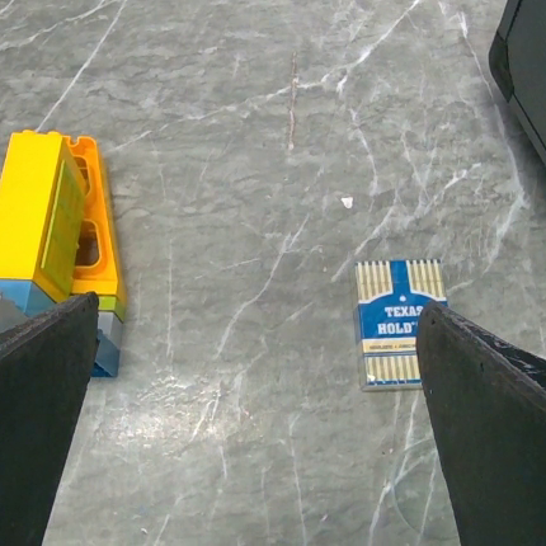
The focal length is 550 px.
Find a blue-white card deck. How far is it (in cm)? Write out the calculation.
Pixel: (399, 342)
Opposite edges: (401, 259), (401, 387)
Size in the image = 387 - 259 = 128 px
Physical size ≈ 9.2 cm
Distance from the camera = focal length × physical size / size in the image = 550 × 9.2 / 128 = 39.5 cm
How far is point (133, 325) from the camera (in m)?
0.40
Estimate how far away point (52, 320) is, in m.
0.12
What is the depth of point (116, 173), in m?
0.44
